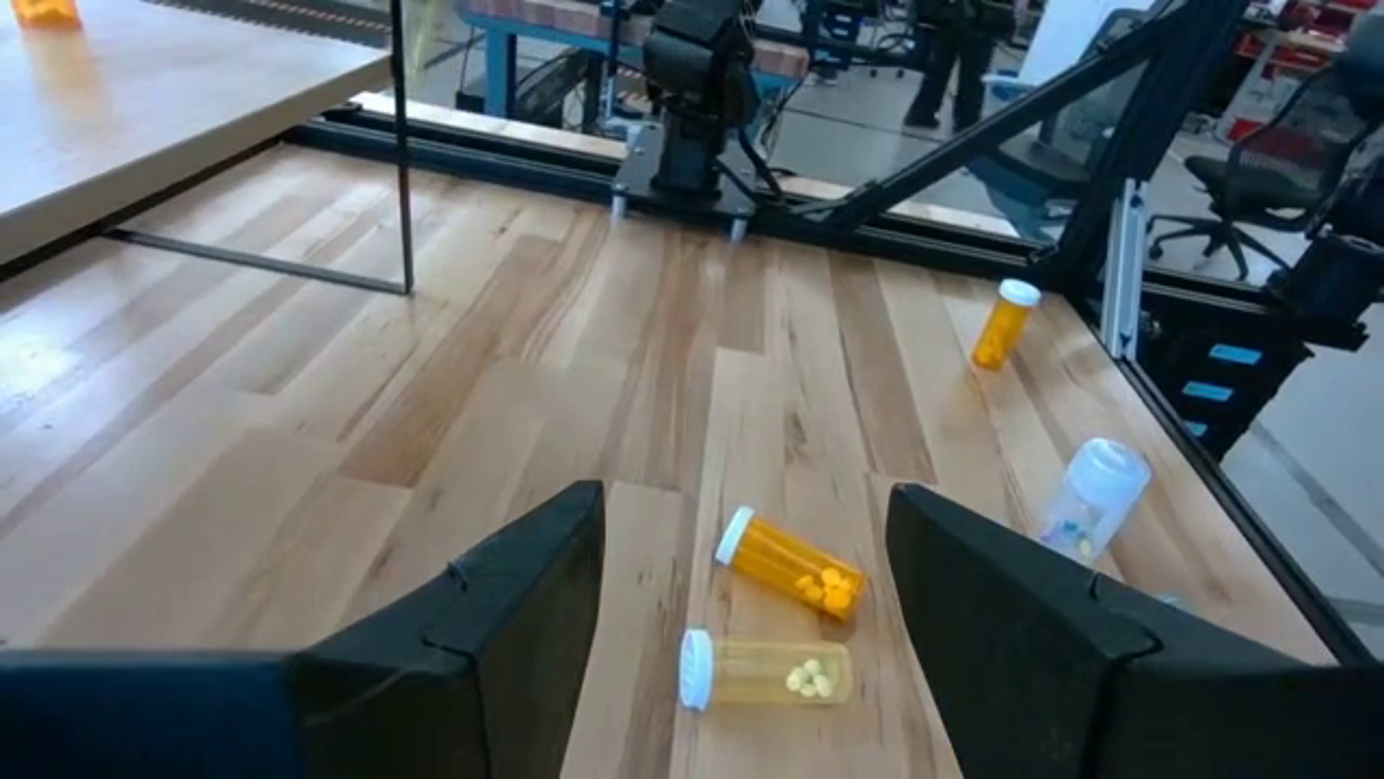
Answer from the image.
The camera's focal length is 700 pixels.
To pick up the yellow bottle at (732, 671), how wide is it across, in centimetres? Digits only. 2.3
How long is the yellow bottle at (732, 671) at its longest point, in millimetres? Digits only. 66
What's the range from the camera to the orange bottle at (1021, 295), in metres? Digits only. 0.468
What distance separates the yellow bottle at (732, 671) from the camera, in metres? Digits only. 0.260
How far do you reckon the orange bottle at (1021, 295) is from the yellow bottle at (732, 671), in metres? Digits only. 0.338
